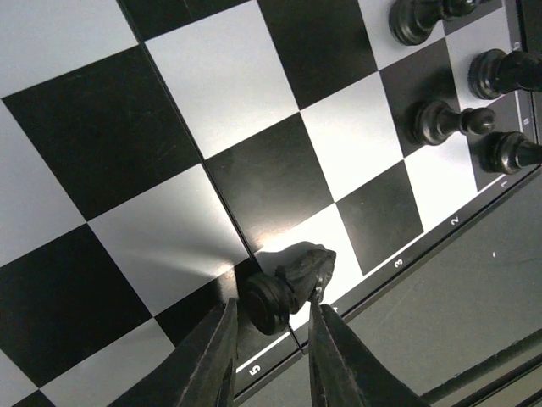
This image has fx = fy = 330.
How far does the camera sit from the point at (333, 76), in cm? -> 10.0
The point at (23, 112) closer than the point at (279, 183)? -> yes
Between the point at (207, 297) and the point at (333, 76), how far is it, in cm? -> 7.6
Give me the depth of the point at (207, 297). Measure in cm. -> 9.7
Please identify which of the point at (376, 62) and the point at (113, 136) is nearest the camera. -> point at (113, 136)
